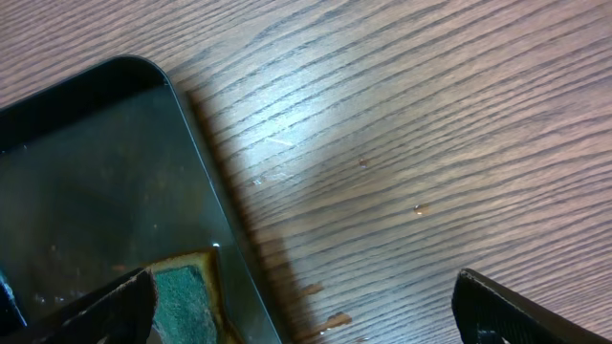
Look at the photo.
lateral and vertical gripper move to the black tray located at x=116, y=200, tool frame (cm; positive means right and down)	-12.5, 3.2
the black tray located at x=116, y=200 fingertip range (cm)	16.7
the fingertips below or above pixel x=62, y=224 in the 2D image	below
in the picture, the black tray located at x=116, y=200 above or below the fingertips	above
